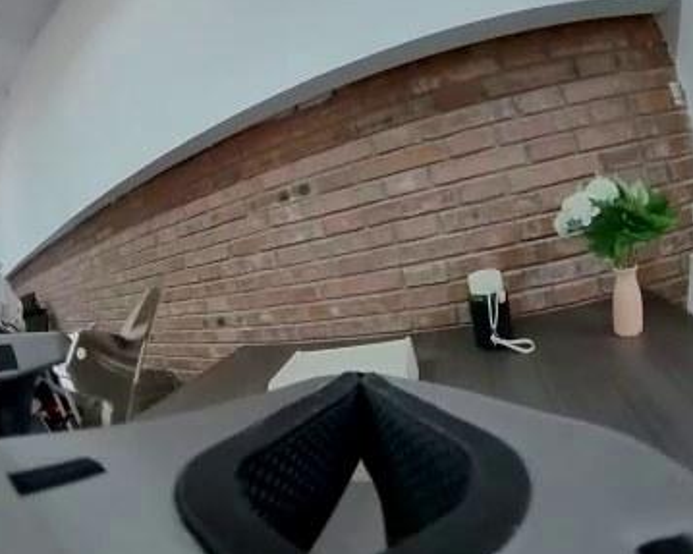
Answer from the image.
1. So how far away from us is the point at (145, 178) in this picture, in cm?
93.9
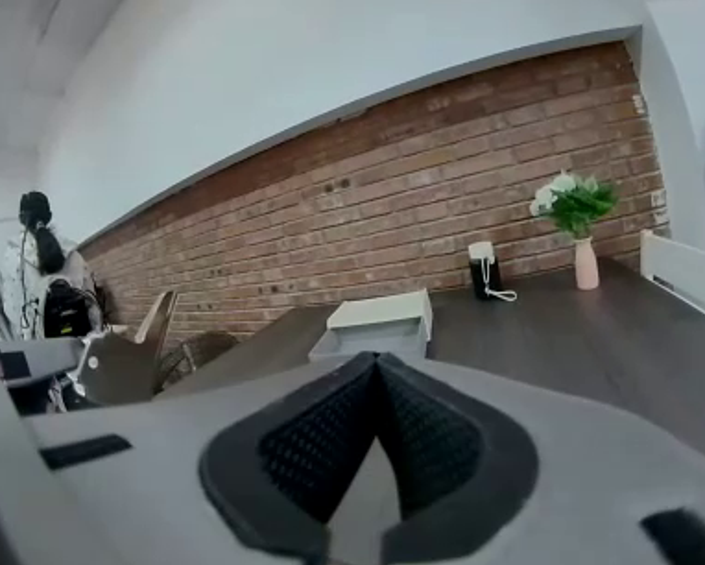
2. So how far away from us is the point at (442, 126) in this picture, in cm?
75.7
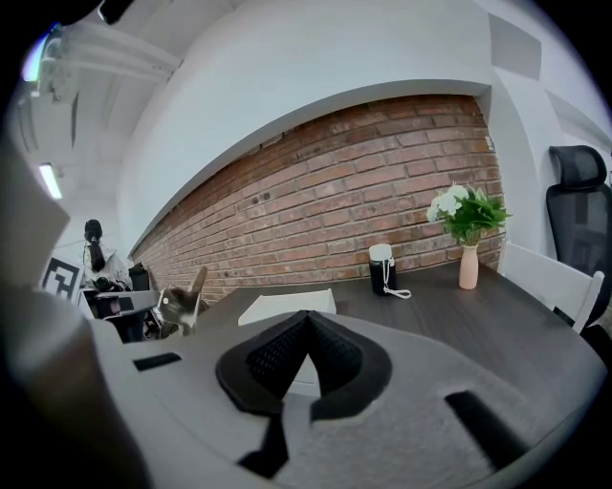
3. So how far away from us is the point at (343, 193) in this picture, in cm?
53.0
